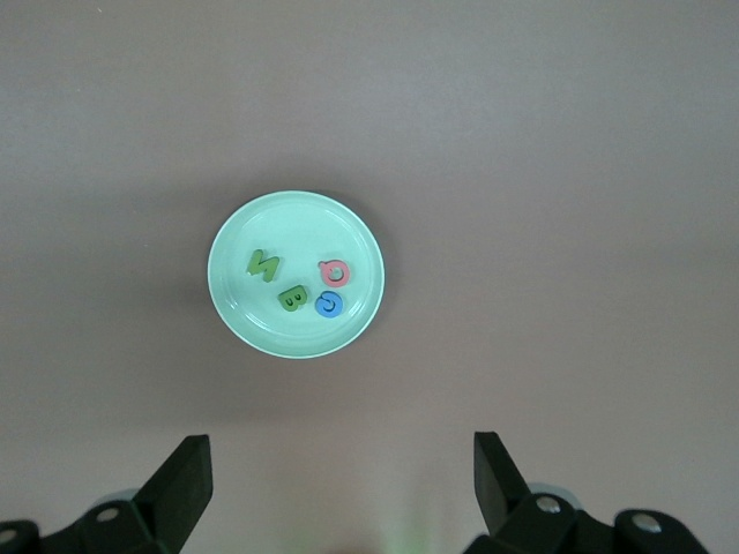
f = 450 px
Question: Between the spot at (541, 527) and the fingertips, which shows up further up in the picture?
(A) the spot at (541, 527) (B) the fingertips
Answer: B

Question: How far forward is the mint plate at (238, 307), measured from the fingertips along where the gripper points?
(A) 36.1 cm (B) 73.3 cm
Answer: A

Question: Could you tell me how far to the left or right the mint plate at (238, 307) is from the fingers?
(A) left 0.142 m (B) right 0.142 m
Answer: A

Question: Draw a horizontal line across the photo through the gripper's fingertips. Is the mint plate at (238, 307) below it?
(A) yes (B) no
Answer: B

